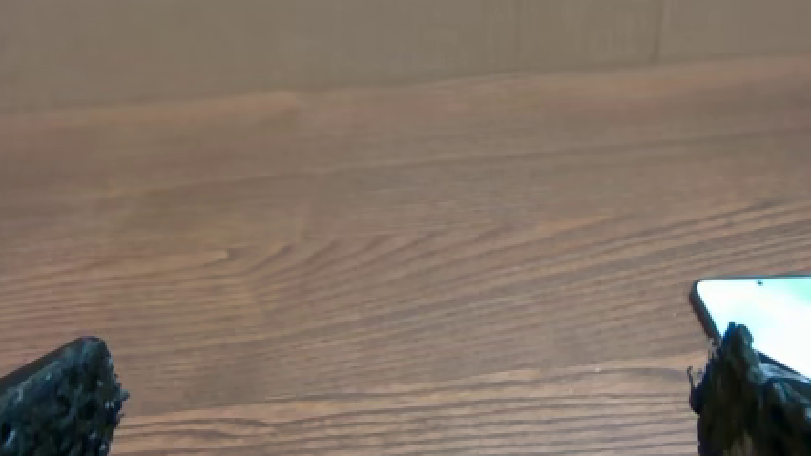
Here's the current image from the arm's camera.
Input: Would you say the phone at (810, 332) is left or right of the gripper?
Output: Right, that's it.
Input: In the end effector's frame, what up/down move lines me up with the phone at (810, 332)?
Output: Shift 143 mm down.
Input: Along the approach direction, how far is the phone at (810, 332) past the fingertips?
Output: 166 mm.
